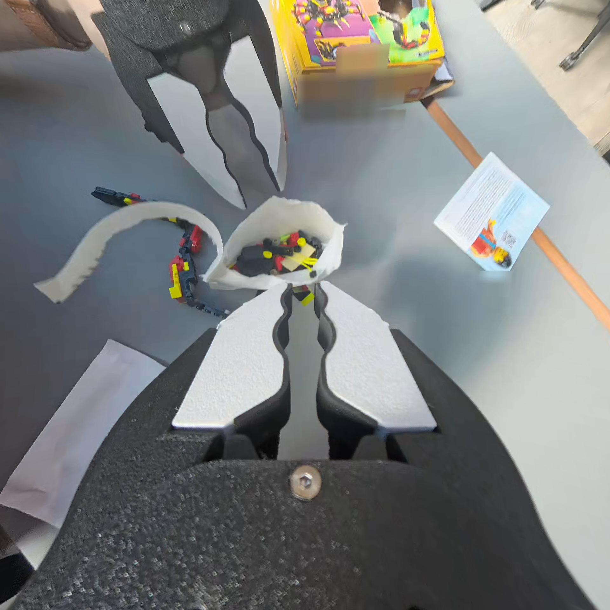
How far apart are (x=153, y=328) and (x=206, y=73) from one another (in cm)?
20.7

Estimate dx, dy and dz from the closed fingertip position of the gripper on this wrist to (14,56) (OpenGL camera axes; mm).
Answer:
(-283, 233, -107)

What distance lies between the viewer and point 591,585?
0.864 feet

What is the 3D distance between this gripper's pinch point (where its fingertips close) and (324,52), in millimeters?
259

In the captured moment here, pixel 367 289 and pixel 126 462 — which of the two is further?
pixel 367 289

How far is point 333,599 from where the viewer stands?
3.7 centimetres

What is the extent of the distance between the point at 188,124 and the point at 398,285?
23.2cm

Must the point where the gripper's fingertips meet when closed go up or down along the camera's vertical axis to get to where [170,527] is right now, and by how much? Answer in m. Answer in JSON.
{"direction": "down", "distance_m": 0.048}

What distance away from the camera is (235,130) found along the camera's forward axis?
0.28 m

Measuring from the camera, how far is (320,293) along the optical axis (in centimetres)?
11.7

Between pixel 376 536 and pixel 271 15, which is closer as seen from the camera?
pixel 376 536

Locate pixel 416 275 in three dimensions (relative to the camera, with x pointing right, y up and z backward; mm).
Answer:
(124, 33, -285)

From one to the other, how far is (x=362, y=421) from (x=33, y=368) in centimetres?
29.3

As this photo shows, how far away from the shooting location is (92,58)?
0.26 metres

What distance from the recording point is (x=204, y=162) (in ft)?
0.60

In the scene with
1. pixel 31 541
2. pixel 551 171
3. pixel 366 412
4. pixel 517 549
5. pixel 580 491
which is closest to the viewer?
pixel 517 549

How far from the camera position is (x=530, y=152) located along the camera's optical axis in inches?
13.07

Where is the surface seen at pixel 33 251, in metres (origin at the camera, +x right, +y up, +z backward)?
(-0.245, 0.048, -0.231)

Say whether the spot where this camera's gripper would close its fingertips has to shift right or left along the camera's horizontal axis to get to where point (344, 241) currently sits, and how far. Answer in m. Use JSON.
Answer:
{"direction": "right", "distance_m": 0.044}

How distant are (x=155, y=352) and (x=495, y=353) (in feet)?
1.16

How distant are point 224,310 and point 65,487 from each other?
0.19 metres

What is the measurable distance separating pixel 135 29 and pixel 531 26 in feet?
7.26

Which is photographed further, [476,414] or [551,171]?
[551,171]

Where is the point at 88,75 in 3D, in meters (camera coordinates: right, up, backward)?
(-0.220, 0.233, -0.260)

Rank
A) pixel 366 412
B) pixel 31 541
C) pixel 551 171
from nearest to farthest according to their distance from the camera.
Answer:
pixel 366 412, pixel 31 541, pixel 551 171

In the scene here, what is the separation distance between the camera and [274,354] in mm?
83

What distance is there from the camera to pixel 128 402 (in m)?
0.22
